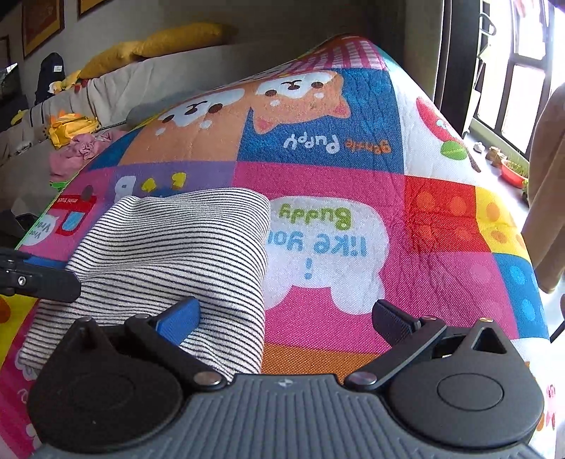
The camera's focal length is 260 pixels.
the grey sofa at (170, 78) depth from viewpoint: 855 millimeters
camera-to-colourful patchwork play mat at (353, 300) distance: 212 millimeters
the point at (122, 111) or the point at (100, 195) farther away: The point at (122, 111)
